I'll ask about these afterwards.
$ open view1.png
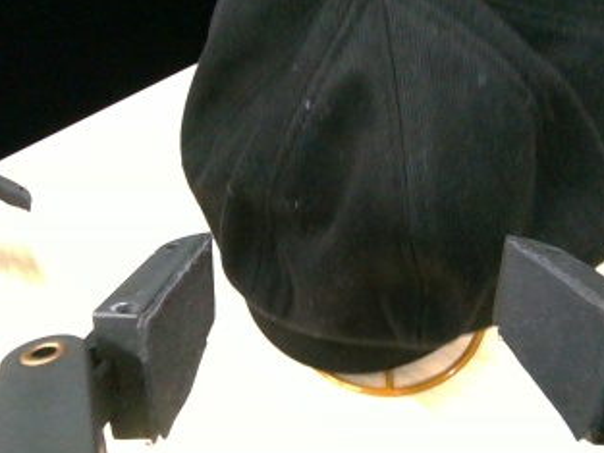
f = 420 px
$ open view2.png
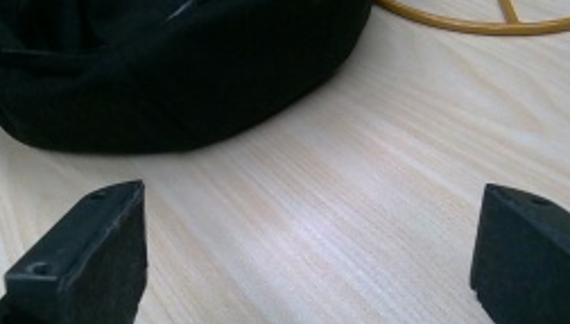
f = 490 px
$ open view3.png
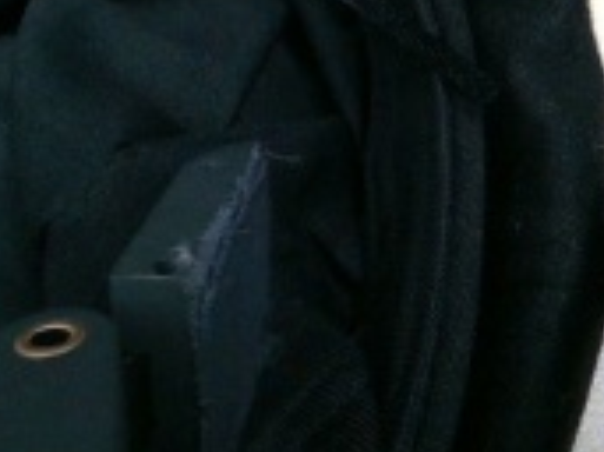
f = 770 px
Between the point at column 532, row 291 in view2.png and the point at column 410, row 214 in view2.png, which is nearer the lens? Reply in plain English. The point at column 532, row 291 in view2.png, I think.
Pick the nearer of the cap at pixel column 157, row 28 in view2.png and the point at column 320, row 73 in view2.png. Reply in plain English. The cap at pixel column 157, row 28 in view2.png is in front.
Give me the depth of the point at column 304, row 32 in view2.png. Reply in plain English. I'd say 7.5 inches.
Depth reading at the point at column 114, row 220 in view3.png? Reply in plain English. Close to 3.9 inches.
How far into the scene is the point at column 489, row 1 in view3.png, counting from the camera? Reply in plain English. Roughly 3.7 inches from the viewpoint.
